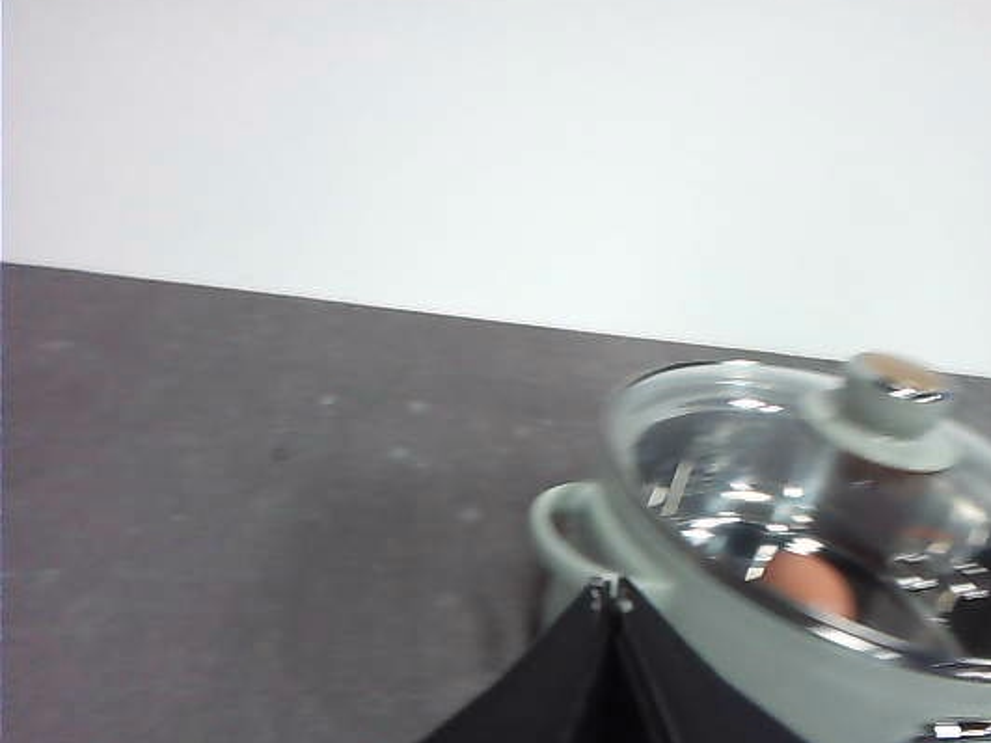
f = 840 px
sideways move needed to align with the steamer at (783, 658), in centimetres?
5.9 right
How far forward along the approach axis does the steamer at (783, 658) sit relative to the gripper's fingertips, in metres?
0.129
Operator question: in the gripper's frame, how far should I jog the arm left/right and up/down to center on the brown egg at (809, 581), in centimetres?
9.4 right; 13.3 down
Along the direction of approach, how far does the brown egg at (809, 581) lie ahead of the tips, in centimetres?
23.4
